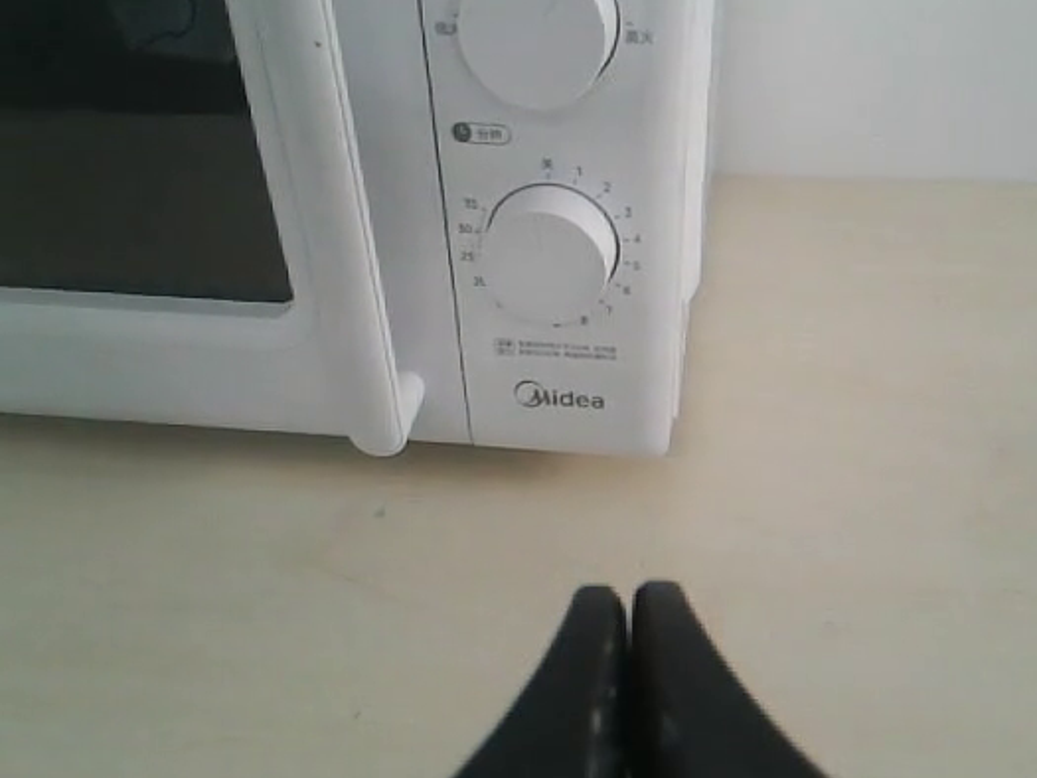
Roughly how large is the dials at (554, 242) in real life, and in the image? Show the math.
True size ≈ 4.9 cm
Opposite edges: (519, 320), (576, 194)
Size in pixels = √((576 - 519)² + (320 - 194)²) = 138 px
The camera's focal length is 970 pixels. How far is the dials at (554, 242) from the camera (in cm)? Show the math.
Distance from the camera = focal length · true size / size in pixels = 970 · 4.9 / 138 = 34.4 cm
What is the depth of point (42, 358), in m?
0.387
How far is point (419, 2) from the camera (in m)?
0.292
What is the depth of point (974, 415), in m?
0.439
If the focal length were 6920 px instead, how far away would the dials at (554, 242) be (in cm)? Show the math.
Distance from the camera = focal length · true size / size in pixels = 6920 · 4.9 / 138 = 245.7 cm
